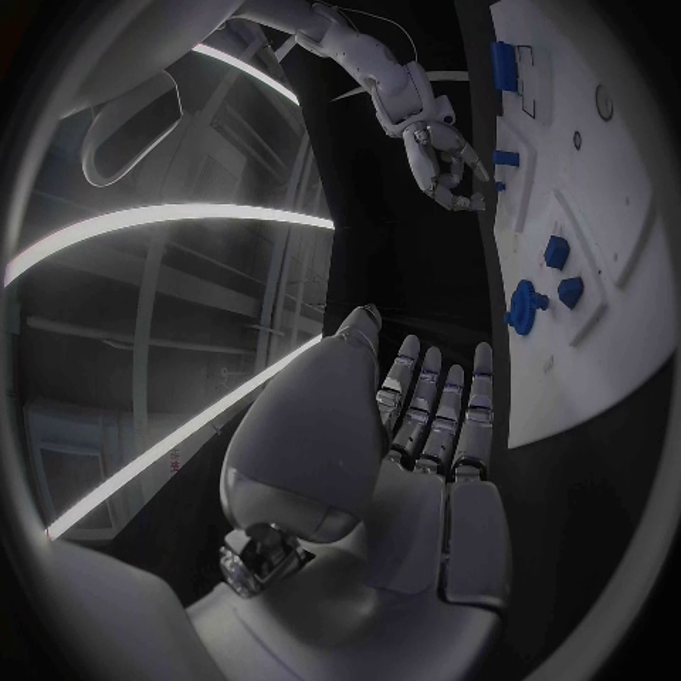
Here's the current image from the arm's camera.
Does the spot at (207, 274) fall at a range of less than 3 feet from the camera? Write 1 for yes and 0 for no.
0

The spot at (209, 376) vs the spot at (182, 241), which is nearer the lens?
spot at (182, 241)

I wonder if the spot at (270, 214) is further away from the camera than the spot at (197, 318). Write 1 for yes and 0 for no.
0

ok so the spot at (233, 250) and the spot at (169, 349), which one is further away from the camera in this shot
spot at (233, 250)

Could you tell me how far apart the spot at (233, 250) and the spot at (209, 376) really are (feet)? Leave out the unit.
4.2

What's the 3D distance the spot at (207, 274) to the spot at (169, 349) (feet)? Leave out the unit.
2.6

